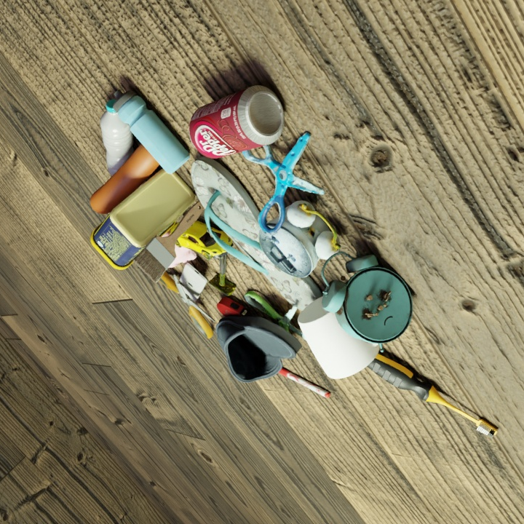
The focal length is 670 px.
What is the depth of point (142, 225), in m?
0.94
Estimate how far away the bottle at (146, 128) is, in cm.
89.9
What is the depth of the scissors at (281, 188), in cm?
77.1
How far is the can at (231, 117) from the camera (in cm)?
74.9
